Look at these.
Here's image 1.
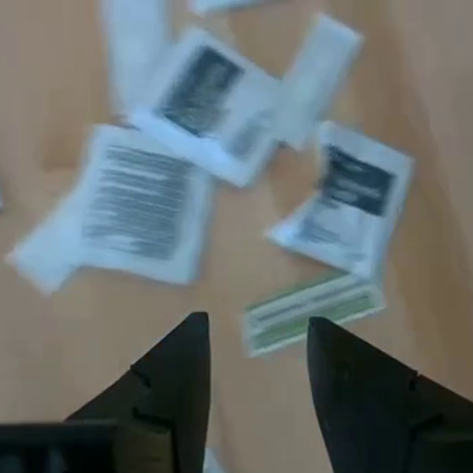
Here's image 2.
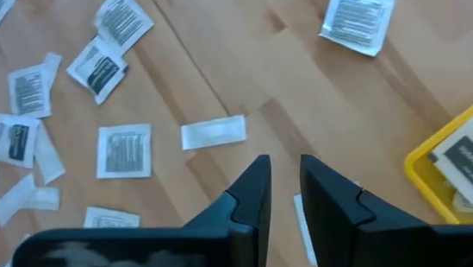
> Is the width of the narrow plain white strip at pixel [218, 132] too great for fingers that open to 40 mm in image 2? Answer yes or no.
No
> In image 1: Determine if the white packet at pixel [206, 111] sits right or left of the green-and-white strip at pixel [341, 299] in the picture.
Left
